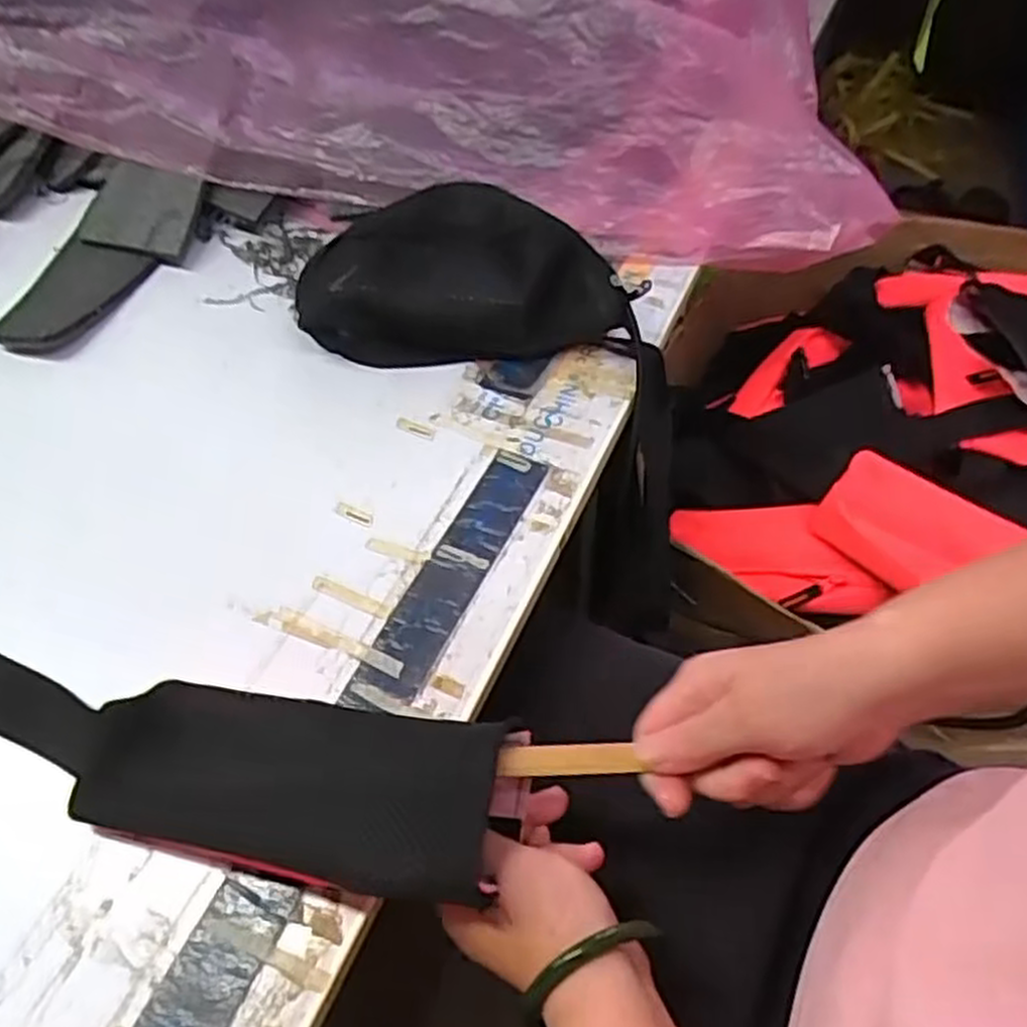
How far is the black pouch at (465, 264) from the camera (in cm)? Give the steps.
Opposite edges: (297, 322), (630, 296)
True size ≈ 25.0 cm
Apparent size = √((630 − 297)² + (322 − 296)²) = 334 px
Focal length ≈ 810 px
Depth = focal length × true size ÷ apparent size = 810 × 25.0 ÷ 334 = 60.6 cm
